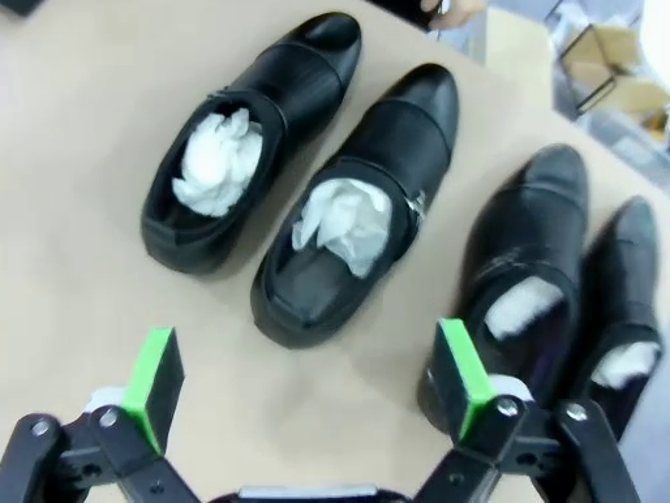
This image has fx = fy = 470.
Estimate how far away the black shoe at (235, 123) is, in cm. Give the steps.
Physical size ≈ 7.1 cm
Edges: (205, 101), (284, 161)
Size in the image = sqrt((284 - 205)^2 + (161 - 101)^2) = 99 px
Depth = focal length * physical size / size in the image = 470 * 7.1 / 99 = 33.7 cm
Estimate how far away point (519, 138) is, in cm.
41.5
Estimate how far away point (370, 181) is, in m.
0.301
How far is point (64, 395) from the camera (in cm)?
34.2
